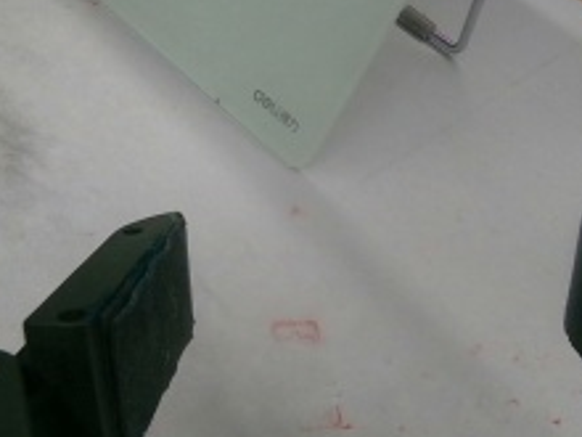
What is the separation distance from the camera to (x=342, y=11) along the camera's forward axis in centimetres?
18.6

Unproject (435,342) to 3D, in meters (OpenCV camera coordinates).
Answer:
(0.044, 0.038, 0.172)

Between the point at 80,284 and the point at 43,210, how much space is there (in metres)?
0.11

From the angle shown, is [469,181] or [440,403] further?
[469,181]

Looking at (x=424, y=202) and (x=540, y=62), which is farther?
(x=540, y=62)

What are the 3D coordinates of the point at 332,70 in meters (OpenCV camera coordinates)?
(0.014, -0.049, 0.192)

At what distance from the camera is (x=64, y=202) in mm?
176

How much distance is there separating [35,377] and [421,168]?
0.18 m

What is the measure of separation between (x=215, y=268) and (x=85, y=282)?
9.6 cm

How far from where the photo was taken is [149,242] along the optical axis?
8.9 centimetres

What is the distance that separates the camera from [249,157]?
0.21 m

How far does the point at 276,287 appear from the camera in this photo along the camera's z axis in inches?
6.80

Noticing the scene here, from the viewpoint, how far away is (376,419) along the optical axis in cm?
15.2

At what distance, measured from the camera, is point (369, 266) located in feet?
0.61

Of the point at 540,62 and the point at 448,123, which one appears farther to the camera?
the point at 540,62

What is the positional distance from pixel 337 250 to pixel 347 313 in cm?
2.4

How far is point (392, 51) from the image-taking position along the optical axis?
279mm

